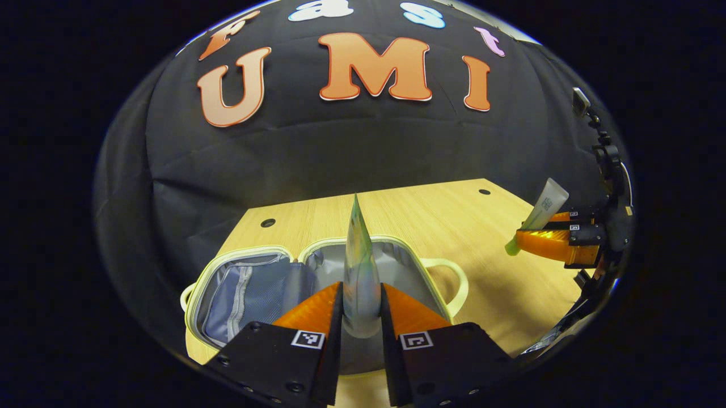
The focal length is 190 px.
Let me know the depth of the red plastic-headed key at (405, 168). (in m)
I can't spot any red plastic-headed key.

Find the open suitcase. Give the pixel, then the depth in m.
(317, 272), 0.367 metres

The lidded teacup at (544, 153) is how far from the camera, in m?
I can't tell, because I don't see any lidded teacup.

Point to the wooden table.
(498, 283)

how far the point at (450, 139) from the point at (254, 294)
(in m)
0.826 metres

